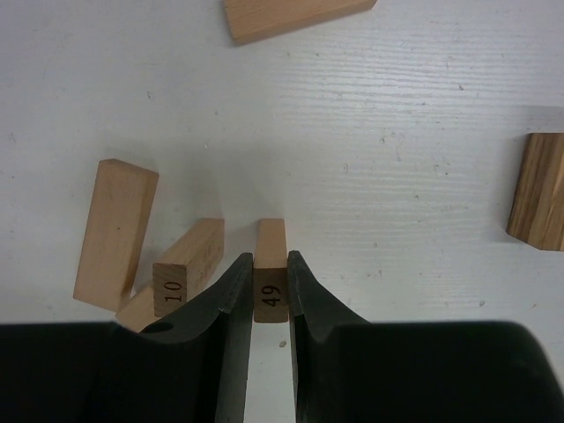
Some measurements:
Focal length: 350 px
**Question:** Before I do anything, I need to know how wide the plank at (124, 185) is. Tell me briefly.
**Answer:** Something like 0.032 m.

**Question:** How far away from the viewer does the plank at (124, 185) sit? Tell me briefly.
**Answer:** Depth: 0.194 m.

